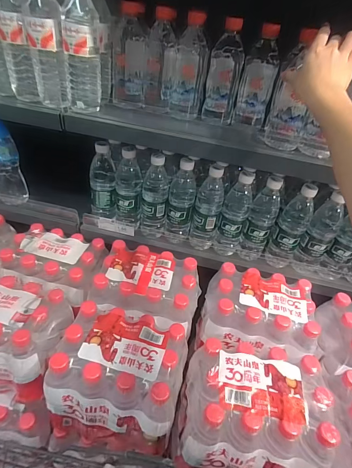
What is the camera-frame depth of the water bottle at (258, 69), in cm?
61.9
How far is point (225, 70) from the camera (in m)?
0.587
